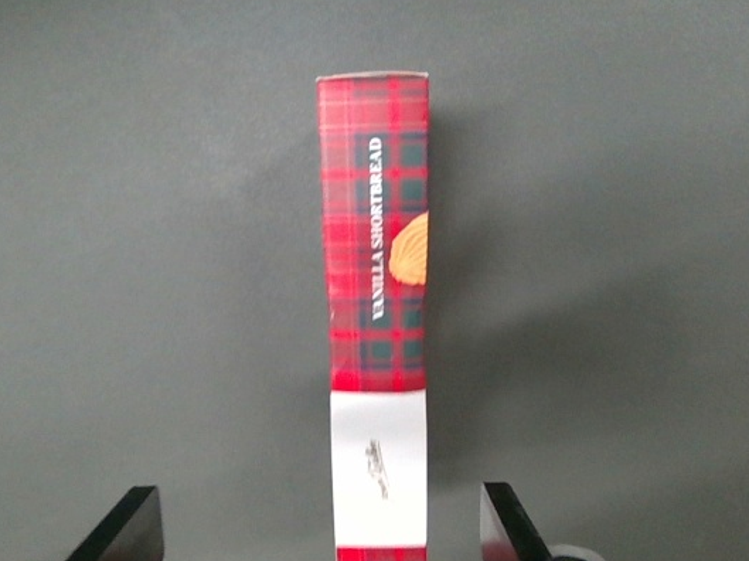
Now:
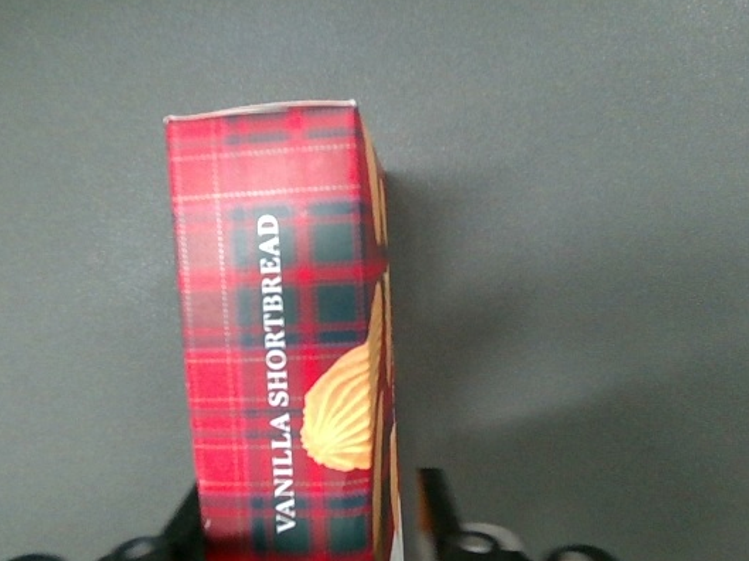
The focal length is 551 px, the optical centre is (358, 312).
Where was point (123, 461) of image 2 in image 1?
[218, 313]
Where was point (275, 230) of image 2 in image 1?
[379, 147]
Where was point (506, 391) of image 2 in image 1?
[491, 265]
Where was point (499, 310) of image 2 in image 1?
[489, 208]
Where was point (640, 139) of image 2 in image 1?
[594, 89]
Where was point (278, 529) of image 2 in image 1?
[373, 317]
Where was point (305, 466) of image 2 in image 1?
[390, 282]
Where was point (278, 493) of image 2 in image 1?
[374, 297]
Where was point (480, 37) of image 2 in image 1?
[487, 8]
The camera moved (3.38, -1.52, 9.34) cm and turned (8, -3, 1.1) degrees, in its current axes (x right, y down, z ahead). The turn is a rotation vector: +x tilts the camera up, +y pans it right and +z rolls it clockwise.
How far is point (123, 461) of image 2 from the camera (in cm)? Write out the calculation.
Same point in image 1: (218, 313)
Lens distortion: small
Without the rotation = (218, 313) rotated by (-8, 3, -1.1) degrees = (248, 392)
Parallax in x = 248 - 123 = 125 px
Pixels from centre = 248 - 358 = -110 px
Depth = (focal length × move right - pixels from centre × move ahead) / parallax = (551 × 3.38 - (-110) × 9.34) / 125 = (1862.38 - (-1027.4)) / 125 = 2889.78 / 125 = 23.1 cm
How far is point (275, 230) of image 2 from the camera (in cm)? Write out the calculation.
Same point in image 1: (379, 147)
Lens distortion: small
Without the rotation = (379, 147) rotated by (-8, 3, -1.1) degrees = (405, 227)
Parallax in x = 405 - 275 = 130 px
Pixels from centre = 405 - 358 = 47 px
Depth = (focal length × move right - pixels from centre × move ahead) / parallax = (551 × 3.38 - 47 × 9.34) / 130 = (1862.38 - 438.98) / 130 = 1423.4 / 130 = 10.9 cm
